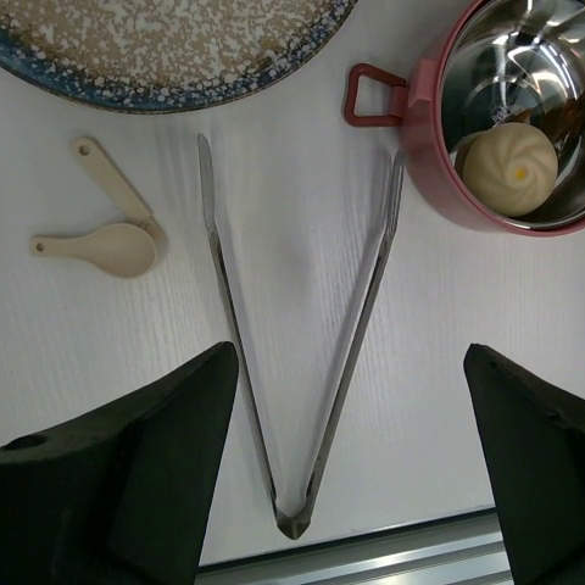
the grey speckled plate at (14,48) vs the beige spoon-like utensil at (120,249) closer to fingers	The beige spoon-like utensil
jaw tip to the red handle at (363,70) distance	0.22 meters
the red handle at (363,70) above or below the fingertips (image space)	Above
